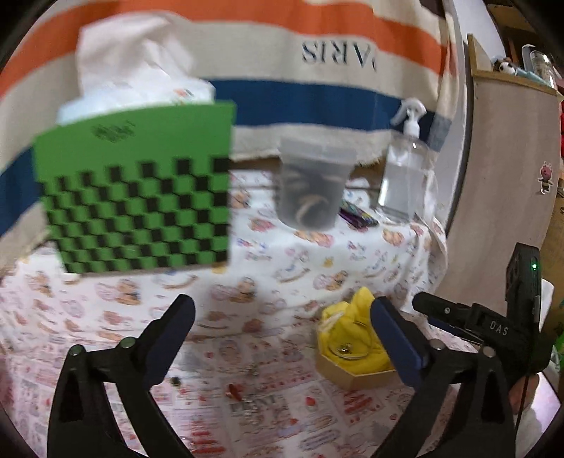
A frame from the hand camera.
[request] How far from the camera would you say the spot at (126,251) is?
[reply] ~14.7 centimeters
[request] i need the depth for the spot at (357,283)
[reply] ~30.7 centimeters
[request] I'm wondering how far the spot at (357,283) is from the spot at (433,106).
[reply] ~31.5 centimeters
[request] How far from the camera would you say the spot at (450,313) is?
[reply] ~13.0 centimeters
